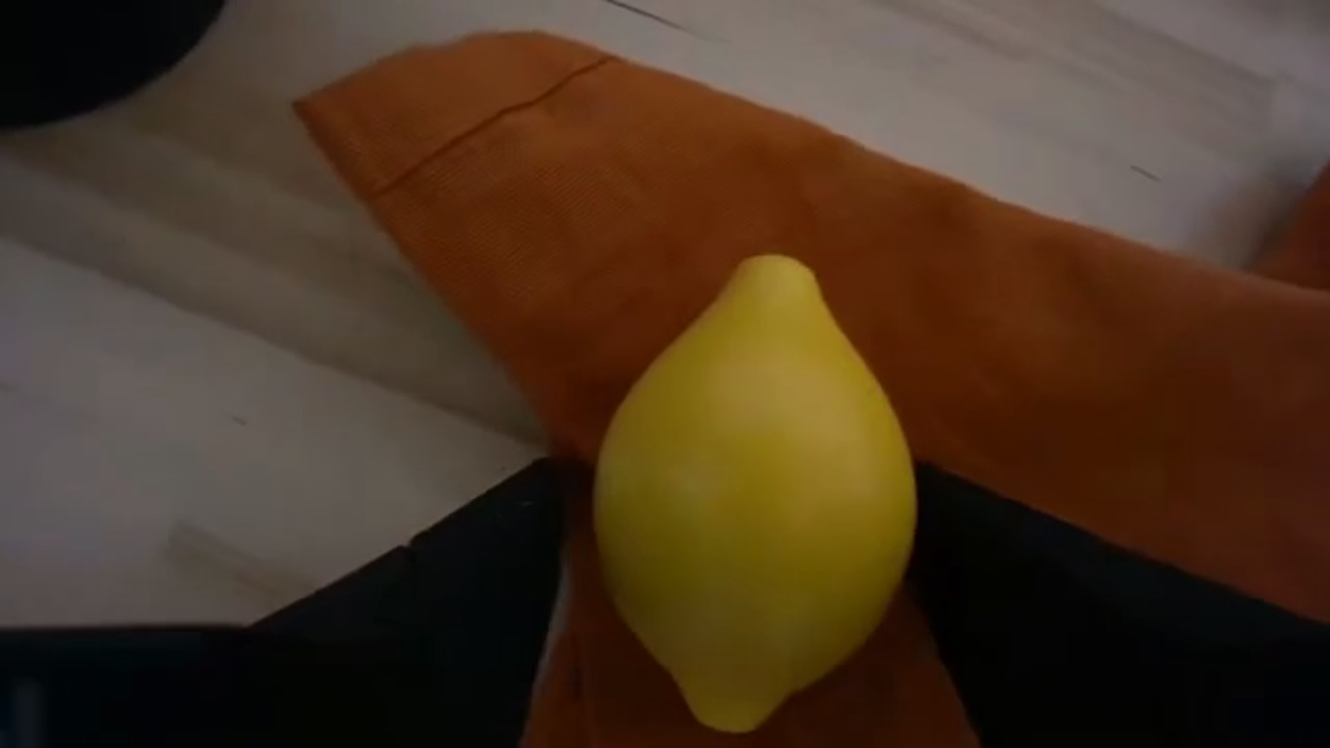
(1) Let me know whether the yellow lemon at column 753, row 489 exceeds 0.07m in width.
Solution: no
(2) What's the length of the vector from the orange cloth at column 1081, row 354 to the yellow lemon at column 753, row 489 (metres)? Round it. Just the number.
Solution: 0.06
(3) How far away from the viewer does the yellow lemon at column 753, row 489 sit (metres)? Round it. Just the number.
Solution: 0.08
